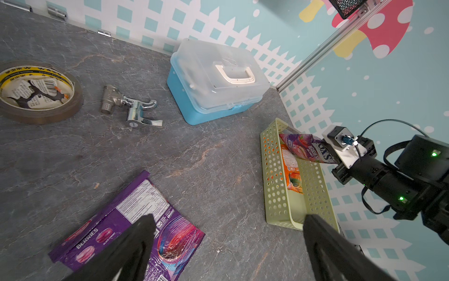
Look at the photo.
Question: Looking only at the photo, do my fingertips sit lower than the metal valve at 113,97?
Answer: yes

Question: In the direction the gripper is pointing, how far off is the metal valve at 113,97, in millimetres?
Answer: 236 millimetres

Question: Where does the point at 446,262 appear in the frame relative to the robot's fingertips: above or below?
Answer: below

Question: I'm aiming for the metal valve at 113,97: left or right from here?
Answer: left

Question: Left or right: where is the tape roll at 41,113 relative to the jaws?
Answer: left

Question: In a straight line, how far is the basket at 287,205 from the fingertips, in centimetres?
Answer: 31.9 centimetres

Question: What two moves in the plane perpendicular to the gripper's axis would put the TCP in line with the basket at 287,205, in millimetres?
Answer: right: 142 millimetres and down: 210 millimetres

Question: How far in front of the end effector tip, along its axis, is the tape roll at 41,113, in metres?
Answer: 0.161 metres

